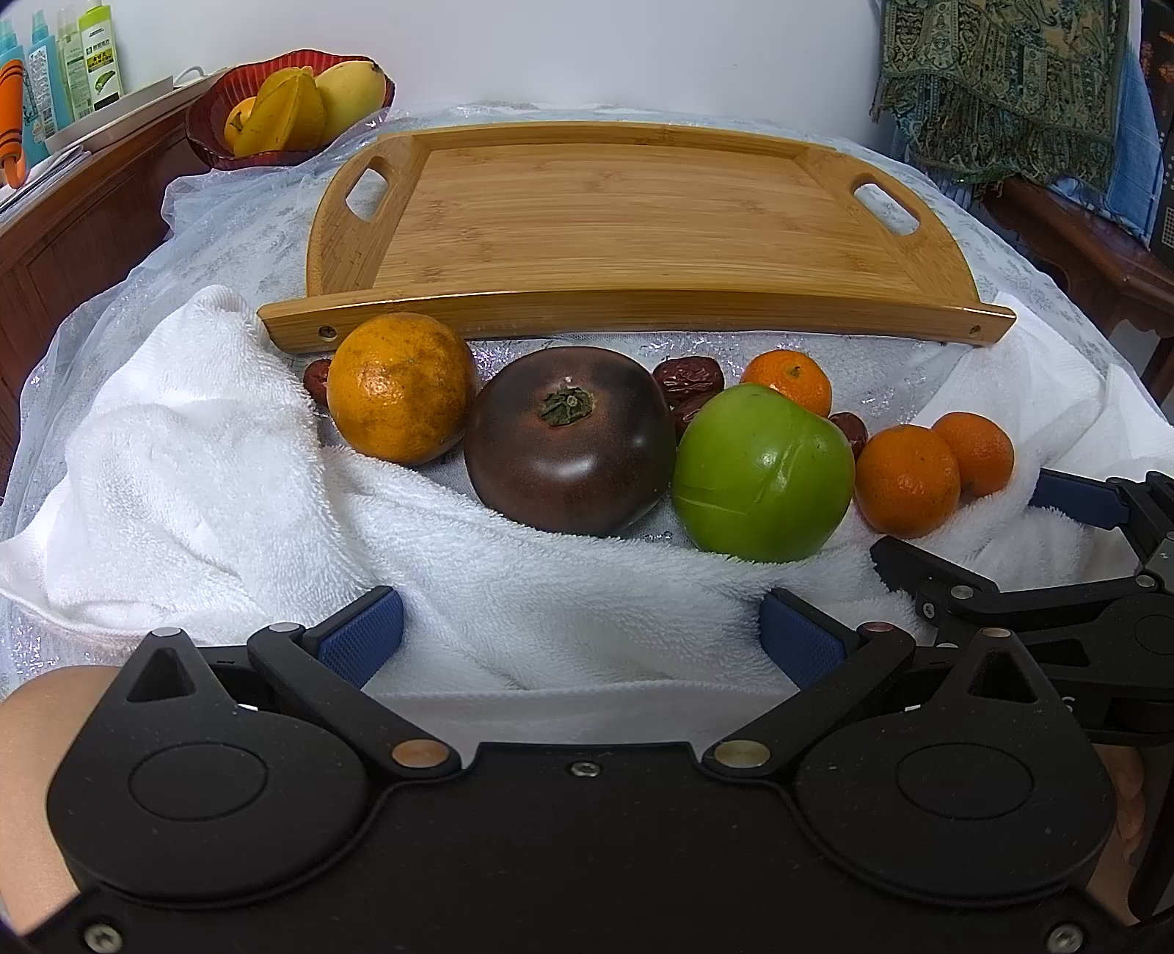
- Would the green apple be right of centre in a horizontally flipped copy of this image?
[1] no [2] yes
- 1
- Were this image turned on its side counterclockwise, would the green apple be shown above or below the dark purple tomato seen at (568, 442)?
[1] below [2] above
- 2
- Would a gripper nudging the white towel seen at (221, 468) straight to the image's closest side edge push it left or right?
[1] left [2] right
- 1
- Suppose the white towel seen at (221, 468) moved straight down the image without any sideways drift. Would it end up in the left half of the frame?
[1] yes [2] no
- 1
